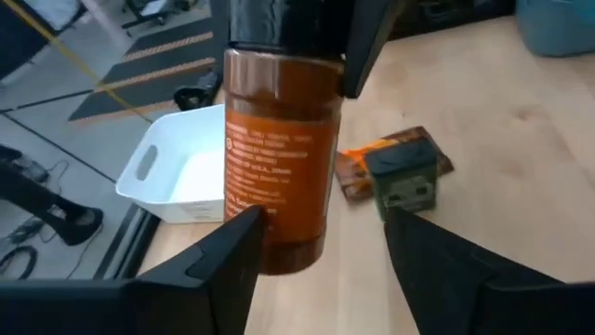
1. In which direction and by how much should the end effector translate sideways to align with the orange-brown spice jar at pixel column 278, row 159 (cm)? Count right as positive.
-1.7
